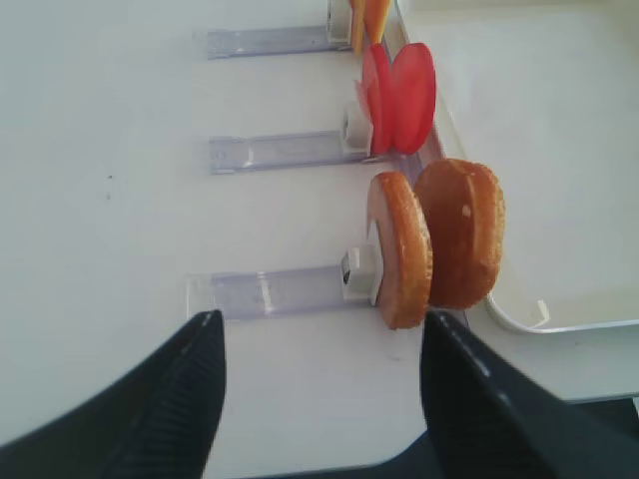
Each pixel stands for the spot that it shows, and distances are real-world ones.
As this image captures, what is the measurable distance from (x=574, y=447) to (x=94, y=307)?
0.33 metres

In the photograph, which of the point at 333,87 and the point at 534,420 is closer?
the point at 534,420

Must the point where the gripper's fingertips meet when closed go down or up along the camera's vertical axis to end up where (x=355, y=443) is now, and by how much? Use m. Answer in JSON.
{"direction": "down", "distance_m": 0.107}

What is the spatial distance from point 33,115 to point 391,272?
341mm

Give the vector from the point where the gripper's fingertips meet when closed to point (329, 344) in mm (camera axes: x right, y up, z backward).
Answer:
(5, -56, -202)

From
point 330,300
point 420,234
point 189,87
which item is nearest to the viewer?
point 420,234

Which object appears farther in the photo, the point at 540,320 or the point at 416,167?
the point at 416,167

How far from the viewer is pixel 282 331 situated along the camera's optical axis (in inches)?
12.86

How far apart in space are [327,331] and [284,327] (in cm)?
3.0

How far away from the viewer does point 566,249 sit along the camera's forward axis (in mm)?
366

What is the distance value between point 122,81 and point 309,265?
0.25 m

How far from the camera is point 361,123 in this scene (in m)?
0.37

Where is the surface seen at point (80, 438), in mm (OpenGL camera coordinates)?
(-32, -30, -66)

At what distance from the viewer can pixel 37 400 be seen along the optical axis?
0.991 feet

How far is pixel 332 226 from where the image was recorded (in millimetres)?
370

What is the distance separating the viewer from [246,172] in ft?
1.29

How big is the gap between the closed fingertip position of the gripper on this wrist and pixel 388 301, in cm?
16.9

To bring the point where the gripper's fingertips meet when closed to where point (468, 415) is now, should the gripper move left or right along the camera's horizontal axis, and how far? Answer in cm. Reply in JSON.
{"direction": "right", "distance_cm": 2.6}

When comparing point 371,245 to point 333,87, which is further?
point 333,87

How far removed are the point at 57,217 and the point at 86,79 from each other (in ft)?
0.48

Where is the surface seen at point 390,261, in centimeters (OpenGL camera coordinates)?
(3.9, -2.5, -27.0)

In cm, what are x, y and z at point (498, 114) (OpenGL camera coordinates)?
(15.7, 9.1, -43.5)

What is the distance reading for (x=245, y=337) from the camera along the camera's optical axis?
324 millimetres

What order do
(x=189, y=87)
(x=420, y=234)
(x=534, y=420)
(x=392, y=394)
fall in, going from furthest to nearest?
(x=189, y=87)
(x=392, y=394)
(x=420, y=234)
(x=534, y=420)

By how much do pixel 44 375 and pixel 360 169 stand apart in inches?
10.42

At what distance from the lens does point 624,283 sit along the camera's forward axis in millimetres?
352

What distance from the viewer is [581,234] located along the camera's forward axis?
373mm
